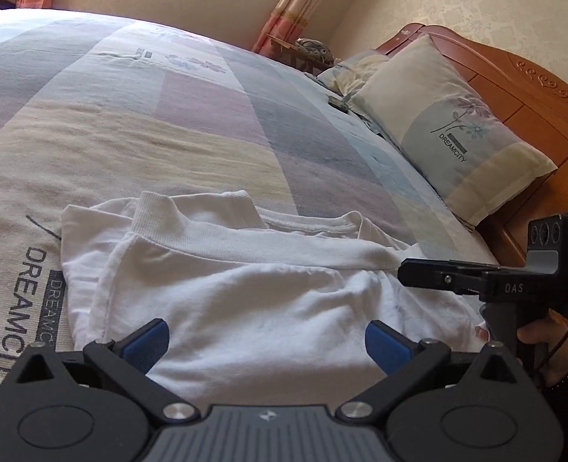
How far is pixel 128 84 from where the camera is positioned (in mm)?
379

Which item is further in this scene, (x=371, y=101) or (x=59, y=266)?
(x=371, y=101)

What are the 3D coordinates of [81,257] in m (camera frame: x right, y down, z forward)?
(-0.133, 0.016, 0.167)

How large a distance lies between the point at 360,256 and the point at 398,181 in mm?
402

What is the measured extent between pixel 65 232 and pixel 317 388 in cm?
20.5

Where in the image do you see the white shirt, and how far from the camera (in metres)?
[255,302], 0.212 metres

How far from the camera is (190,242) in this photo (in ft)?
0.721

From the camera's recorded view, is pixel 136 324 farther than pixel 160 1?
No

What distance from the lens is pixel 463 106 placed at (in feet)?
2.369

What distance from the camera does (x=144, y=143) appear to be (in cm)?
29.6

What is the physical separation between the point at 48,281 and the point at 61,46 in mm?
573

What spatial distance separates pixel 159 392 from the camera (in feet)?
0.207

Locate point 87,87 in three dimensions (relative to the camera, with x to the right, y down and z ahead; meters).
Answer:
(-0.268, -0.208, 0.322)

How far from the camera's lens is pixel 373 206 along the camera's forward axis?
0.459m

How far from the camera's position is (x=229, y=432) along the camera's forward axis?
1.99 inches

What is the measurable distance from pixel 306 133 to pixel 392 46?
124.7 cm

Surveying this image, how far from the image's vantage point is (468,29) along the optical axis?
1041 millimetres

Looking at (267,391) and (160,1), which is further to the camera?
(160,1)
